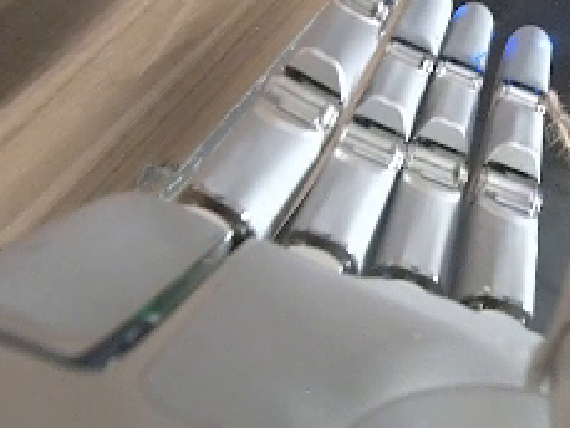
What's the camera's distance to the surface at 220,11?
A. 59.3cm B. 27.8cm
B
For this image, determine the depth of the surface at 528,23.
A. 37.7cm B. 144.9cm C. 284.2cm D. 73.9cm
D
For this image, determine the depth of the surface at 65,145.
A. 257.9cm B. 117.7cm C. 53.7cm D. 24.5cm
D
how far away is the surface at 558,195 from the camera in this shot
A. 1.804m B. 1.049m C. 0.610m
C
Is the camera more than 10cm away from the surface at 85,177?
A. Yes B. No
A
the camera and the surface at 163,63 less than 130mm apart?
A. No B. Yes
A
